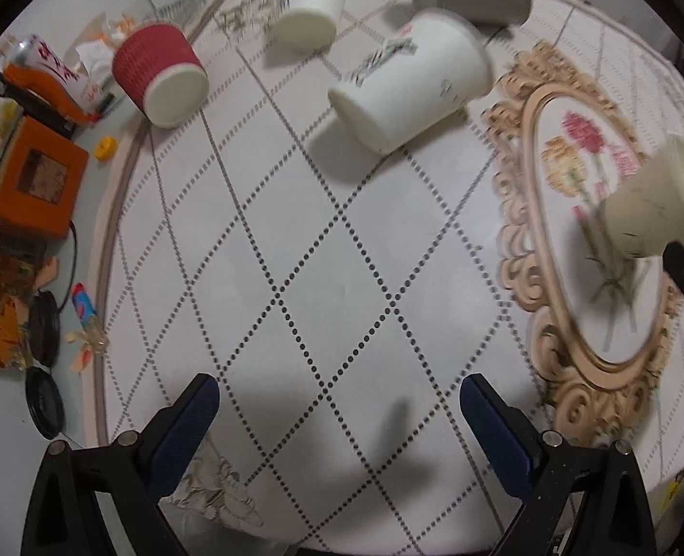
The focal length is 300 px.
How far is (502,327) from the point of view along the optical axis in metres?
0.153

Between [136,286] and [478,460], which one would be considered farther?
[136,286]

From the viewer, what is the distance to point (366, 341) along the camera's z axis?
0.162 metres

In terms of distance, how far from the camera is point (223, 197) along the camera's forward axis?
0.191 m

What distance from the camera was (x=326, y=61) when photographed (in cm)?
20.1

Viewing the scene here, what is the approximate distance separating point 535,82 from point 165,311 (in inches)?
14.00

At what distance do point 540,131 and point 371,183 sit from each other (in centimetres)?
14.4

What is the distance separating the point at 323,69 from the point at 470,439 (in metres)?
0.289

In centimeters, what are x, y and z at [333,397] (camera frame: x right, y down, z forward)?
(-0.5, 6.8, 15.9)

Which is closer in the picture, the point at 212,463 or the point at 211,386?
the point at 211,386

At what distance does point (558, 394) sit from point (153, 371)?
0.921 feet

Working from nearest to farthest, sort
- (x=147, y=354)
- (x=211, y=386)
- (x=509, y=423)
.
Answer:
1. (x=509, y=423)
2. (x=211, y=386)
3. (x=147, y=354)

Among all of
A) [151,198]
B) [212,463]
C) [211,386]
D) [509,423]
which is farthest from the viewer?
[151,198]

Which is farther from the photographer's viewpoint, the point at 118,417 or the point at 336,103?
the point at 118,417

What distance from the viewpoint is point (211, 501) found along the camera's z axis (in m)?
0.156

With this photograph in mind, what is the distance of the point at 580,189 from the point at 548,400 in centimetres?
15.0

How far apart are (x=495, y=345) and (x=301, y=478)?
5.64 inches

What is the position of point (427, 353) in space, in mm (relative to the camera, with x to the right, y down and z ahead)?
(48, 42, 157)

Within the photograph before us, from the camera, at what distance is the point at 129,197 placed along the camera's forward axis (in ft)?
0.687

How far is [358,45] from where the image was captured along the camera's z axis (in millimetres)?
201

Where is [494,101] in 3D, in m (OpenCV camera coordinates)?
(0.118, -0.137, 0.176)

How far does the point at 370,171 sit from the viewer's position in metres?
0.179

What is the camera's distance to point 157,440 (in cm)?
6.2
